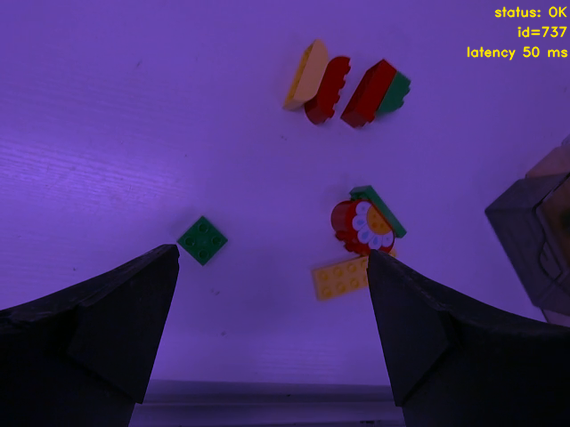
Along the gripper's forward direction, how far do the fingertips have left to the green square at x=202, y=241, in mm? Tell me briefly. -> About 91 mm.
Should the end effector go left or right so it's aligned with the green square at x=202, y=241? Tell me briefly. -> My answer: left.
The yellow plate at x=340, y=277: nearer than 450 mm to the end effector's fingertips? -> Yes.
